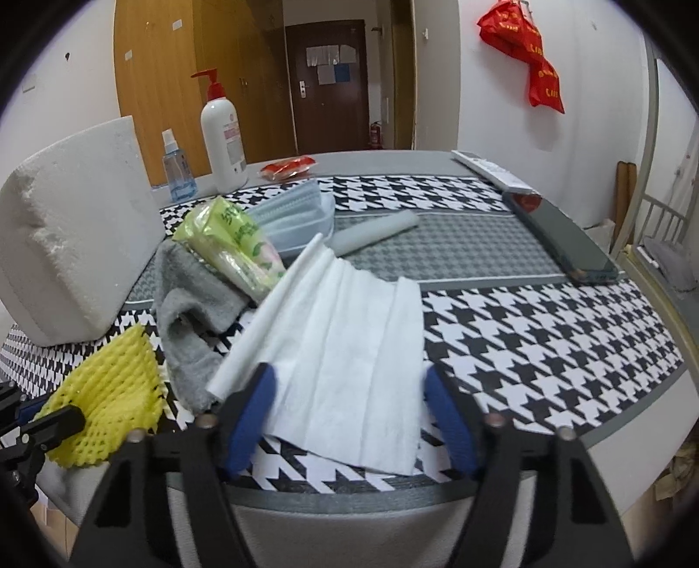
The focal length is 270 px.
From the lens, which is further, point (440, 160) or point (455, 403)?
point (440, 160)

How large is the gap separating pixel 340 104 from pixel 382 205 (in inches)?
144.38

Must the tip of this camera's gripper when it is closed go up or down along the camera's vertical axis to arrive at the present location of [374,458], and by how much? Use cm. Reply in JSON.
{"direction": "down", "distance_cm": 3.0}

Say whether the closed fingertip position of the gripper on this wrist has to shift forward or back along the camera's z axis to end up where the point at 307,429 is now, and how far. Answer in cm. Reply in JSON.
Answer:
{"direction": "back", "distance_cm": 2.2}

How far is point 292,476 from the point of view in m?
0.093

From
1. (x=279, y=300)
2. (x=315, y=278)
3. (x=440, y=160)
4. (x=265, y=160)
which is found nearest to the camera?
(x=279, y=300)

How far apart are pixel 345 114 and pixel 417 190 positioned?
3.625 metres

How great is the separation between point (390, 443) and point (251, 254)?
0.424 ft

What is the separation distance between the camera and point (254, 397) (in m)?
0.087

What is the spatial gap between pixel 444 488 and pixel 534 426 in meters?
0.055

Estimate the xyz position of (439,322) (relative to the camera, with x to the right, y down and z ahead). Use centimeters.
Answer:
(5.2, 1.5, 15.1)

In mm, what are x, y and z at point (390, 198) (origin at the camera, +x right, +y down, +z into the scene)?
(45, -110, 282)

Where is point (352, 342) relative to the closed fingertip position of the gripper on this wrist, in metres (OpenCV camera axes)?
(0.000, -0.013, 0.009)

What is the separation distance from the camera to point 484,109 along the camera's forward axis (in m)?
0.918

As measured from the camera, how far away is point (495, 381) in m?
0.119

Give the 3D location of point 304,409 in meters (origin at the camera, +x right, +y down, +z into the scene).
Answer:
(-0.021, 0.050, 0.112)

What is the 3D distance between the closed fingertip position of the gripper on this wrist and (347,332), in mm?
22

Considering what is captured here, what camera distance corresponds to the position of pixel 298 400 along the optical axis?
4.51 inches

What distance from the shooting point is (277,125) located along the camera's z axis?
7.774 feet

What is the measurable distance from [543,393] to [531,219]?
0.195 metres

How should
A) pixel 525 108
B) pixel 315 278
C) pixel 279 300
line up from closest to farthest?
pixel 279 300 → pixel 315 278 → pixel 525 108

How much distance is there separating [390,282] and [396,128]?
273.9 centimetres

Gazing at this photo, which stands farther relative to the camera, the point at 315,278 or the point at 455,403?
the point at 315,278

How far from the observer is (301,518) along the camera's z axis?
3.10 inches

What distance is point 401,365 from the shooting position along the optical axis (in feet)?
0.416

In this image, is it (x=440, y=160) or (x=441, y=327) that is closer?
(x=441, y=327)

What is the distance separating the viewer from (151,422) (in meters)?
0.094
